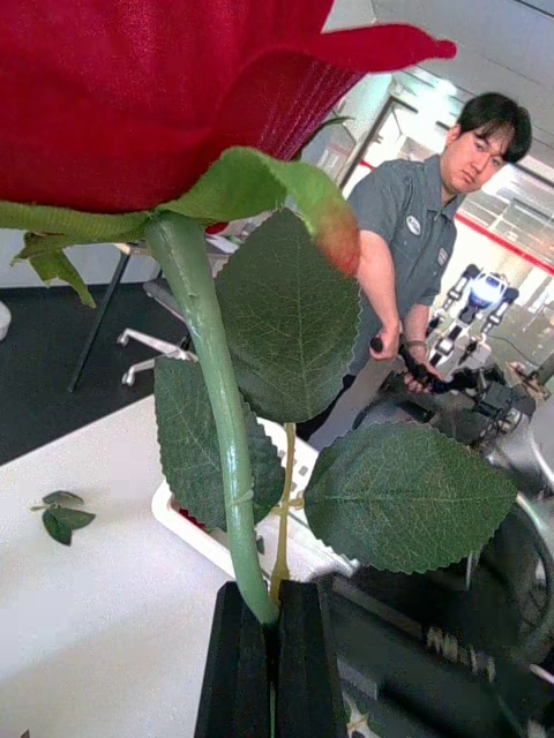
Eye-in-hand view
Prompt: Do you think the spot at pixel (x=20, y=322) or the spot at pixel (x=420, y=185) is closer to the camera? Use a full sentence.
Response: Between the spot at pixel (x=420, y=185) and the spot at pixel (x=20, y=322), the nearer to the camera turns out to be the spot at pixel (x=420, y=185).

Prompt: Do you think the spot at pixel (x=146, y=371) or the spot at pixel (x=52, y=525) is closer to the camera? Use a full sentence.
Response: Between the spot at pixel (x=52, y=525) and the spot at pixel (x=146, y=371), the nearer to the camera turns out to be the spot at pixel (x=52, y=525).

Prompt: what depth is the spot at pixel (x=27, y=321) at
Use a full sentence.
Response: Looking through the camera, the spot at pixel (x=27, y=321) is about 2.29 meters away.

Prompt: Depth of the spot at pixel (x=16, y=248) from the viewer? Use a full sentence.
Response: The spot at pixel (x=16, y=248) lies at roughly 2.26 meters from the camera.

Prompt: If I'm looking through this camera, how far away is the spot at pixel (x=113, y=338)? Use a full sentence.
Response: From where the picture was taken, the spot at pixel (x=113, y=338) is about 2.60 meters away.

